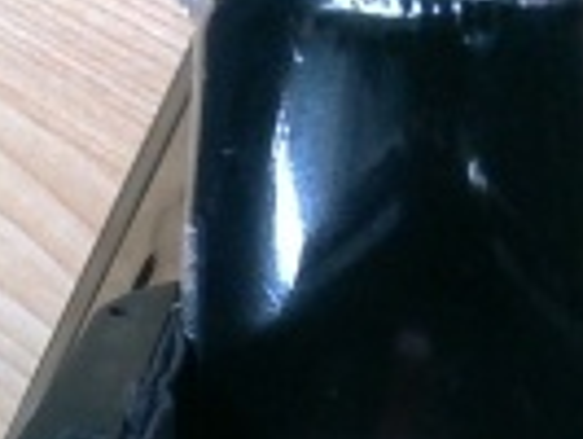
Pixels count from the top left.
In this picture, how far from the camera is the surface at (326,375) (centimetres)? 7.5
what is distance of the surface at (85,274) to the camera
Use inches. 8.9
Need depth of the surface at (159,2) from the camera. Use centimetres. 22.0
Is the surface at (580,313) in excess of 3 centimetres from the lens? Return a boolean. true
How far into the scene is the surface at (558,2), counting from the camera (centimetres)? 7.5
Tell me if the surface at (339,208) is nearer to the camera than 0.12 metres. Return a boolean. true
